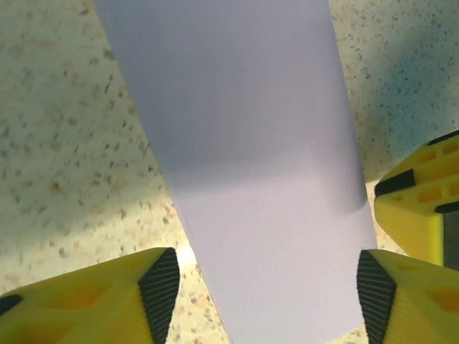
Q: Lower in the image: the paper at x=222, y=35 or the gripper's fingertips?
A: The gripper's fingertips.
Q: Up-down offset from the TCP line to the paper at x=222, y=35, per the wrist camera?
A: Up: 5.3 centimeters.
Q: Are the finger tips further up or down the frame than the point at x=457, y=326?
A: Up.
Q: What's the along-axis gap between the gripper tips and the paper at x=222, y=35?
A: 7.5 centimeters.
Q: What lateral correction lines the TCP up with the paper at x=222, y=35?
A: Left: 2.0 centimeters.
